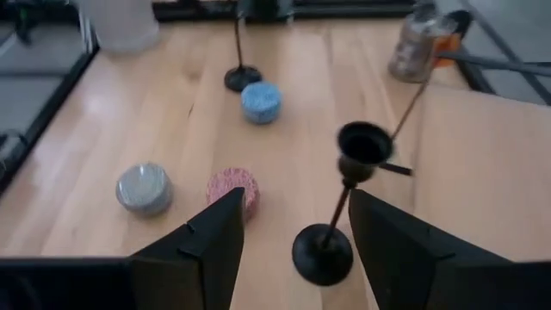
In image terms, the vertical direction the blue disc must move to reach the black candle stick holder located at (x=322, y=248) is down.
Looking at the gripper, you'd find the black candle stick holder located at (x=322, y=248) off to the right in this shot.
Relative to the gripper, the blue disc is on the left.
